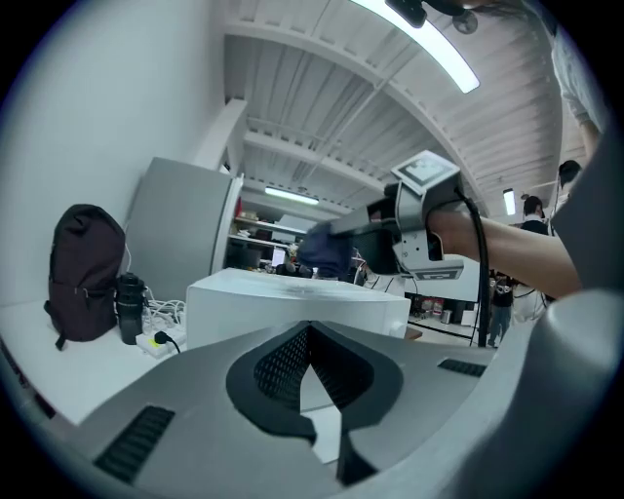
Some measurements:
Question: How far do you reckon the microwave at column 292, row 296 is from the surface at column 322, row 250?
Answer: 8.7 centimeters.

Question: Give an estimate of the distance between the surface at column 249, row 310 and the surface at column 205, row 259.
Answer: 66.1 centimeters.

Question: which one is more distant the surface at column 407, row 217 or the microwave at column 292, row 296
Answer: The microwave at column 292, row 296.

Question: Okay, how far behind the surface at column 322, row 250 does the surface at column 213, row 188 sit?
Answer: 46.0 centimeters.

Question: Along the viewing direction, how far away is the surface at column 254, row 164?
Answer: 274.1 centimeters.

Question: Please tell me whether the surface at column 249, row 310 or the surface at column 400, row 228 is farther from the camera.
Answer: The surface at column 249, row 310.

Question: Quick one: depth of the surface at column 205, row 259?
Answer: 66.6 centimeters.

Question: Using depth, how far is the surface at column 213, row 188 from the surface at column 400, row 228?
Answer: 87.3 centimeters.

